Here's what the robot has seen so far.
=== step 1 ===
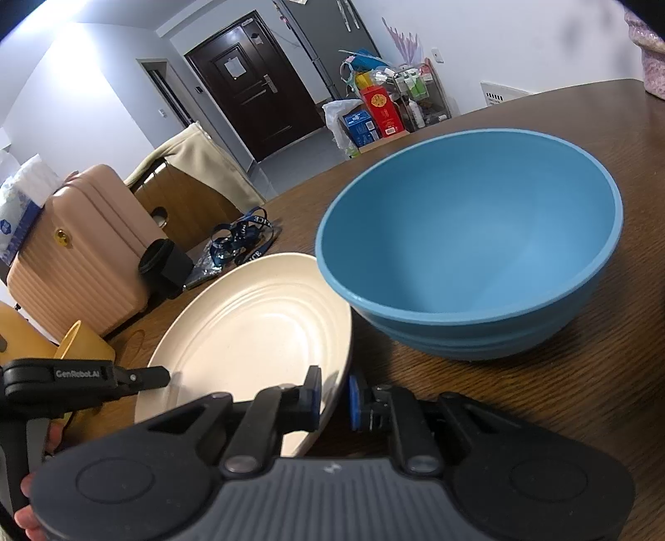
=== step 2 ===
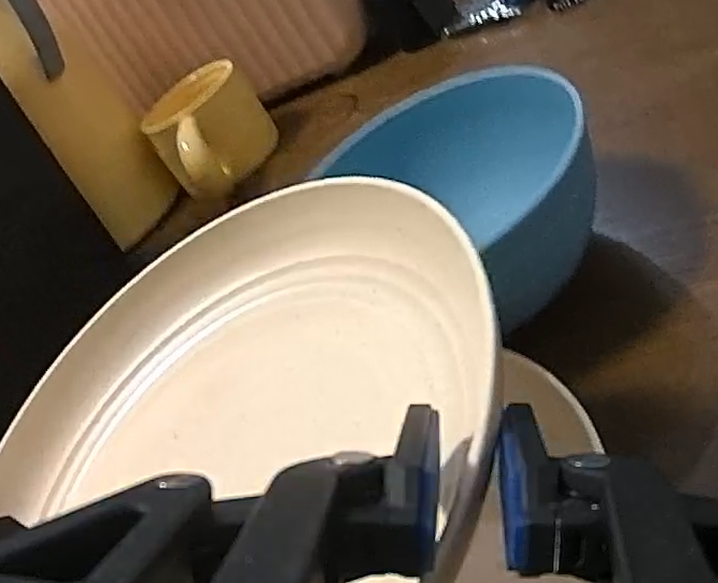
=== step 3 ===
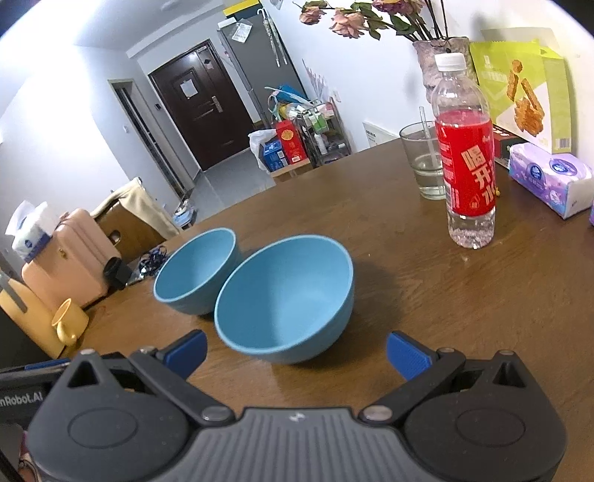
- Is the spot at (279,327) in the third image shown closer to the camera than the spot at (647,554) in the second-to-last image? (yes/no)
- No.
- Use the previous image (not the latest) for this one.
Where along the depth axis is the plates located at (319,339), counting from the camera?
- 8.4 inches.
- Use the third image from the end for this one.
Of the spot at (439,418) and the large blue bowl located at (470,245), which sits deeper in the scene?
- The large blue bowl located at (470,245).
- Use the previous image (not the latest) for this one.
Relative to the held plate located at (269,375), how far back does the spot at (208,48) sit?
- 19.2 inches.
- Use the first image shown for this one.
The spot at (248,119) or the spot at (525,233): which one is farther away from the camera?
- The spot at (248,119).
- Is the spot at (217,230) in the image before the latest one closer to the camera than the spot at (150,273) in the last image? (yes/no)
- Yes.
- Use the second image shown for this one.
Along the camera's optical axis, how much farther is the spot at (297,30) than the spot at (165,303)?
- 16.5 inches.
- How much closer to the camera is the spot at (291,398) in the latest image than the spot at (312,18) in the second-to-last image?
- 16.0 inches.
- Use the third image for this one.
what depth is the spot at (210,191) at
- 144.8 inches.
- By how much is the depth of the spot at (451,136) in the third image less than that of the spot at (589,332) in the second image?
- 4.3 inches.
